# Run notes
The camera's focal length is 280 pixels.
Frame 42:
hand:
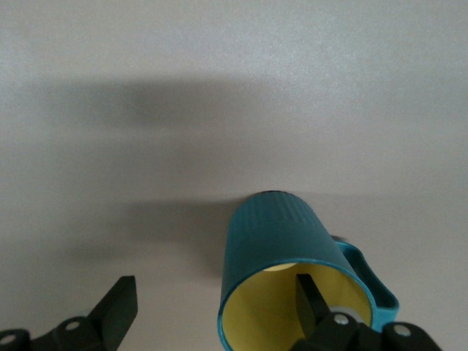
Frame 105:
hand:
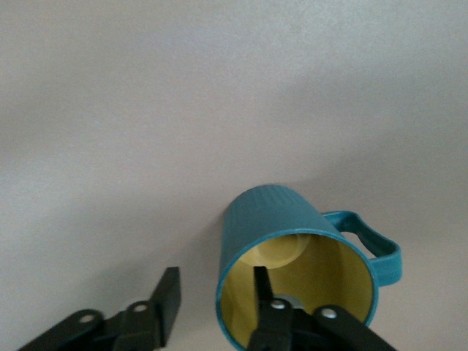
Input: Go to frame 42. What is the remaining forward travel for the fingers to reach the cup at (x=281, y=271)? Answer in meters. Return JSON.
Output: {"answer_m": 0.058}
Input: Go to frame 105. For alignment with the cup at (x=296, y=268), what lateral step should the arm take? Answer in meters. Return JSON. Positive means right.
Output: {"right_m": 0.057}
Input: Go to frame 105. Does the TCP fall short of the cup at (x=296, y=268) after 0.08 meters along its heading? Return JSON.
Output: {"answer": false}
